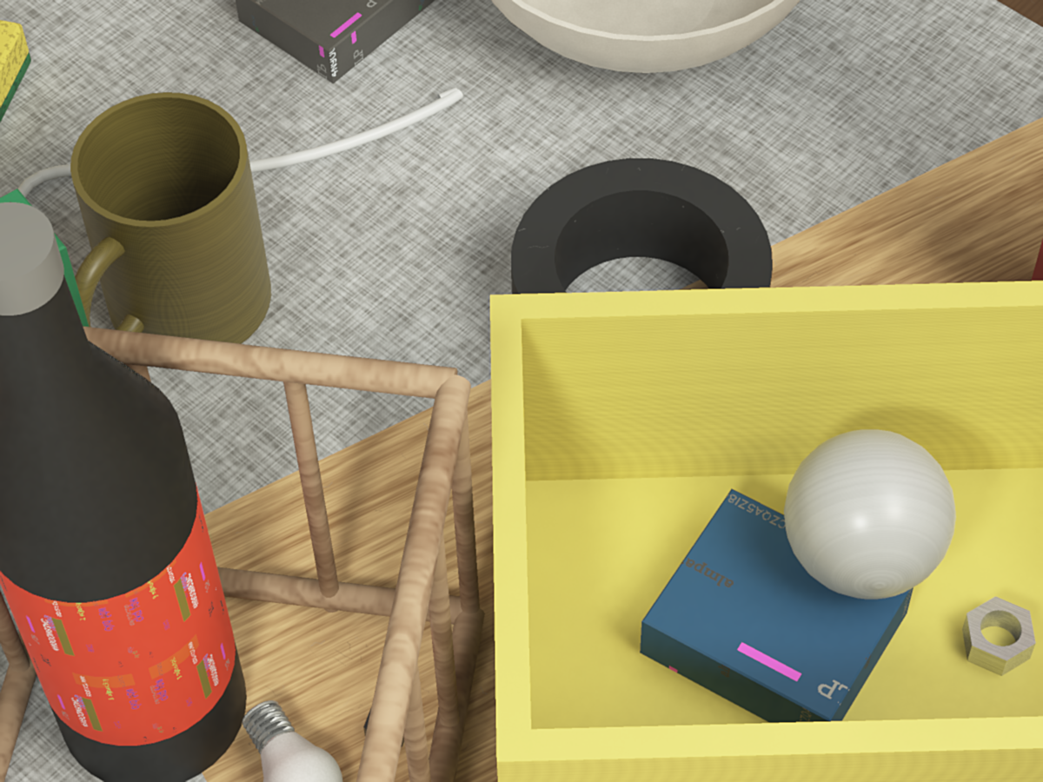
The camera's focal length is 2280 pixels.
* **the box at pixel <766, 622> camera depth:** 0.909 m.
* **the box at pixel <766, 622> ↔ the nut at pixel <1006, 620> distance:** 0.103 m.
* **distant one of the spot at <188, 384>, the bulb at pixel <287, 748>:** The spot at <188, 384>.
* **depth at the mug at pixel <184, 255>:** 0.964 m.
